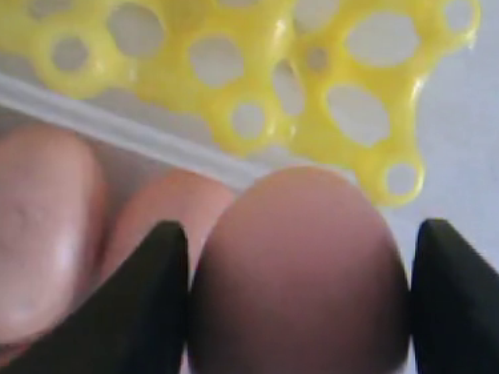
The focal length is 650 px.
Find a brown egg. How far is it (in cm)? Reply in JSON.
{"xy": [300, 304], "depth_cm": 10.2}
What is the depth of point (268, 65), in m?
0.196
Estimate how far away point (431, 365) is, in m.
0.108
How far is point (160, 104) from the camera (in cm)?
19.3
